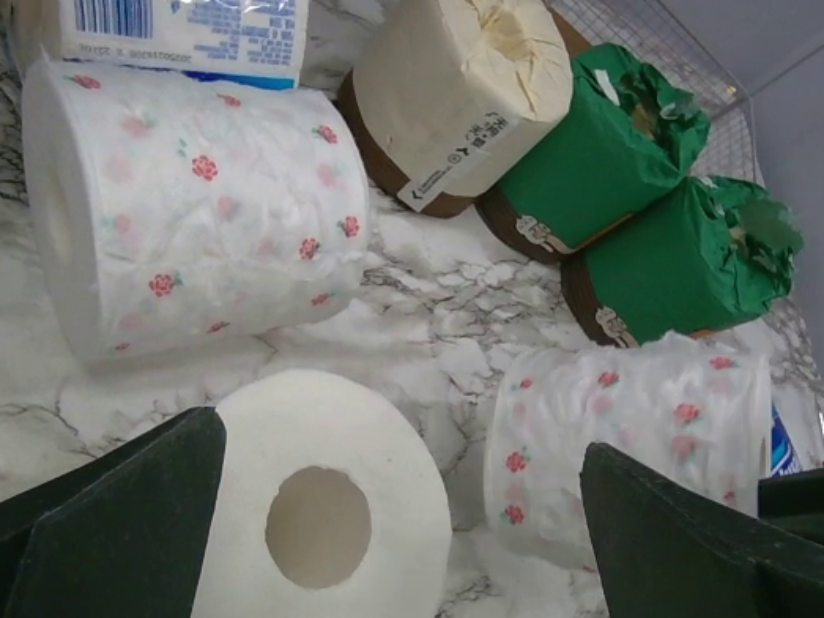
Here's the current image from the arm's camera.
The estimated width of the rose-printed roll at (200, 208) is 4.1 inches.
In the real world, the longest dimension of the rose-printed roll at (200, 208) is about 5.8 inches.
The camera sees the blue-and-white pack at (238, 38) at a depth of 10.8 inches.
Along the camera's viewing axis, the rose-printed roll at (200, 208) is 8.9 inches out.
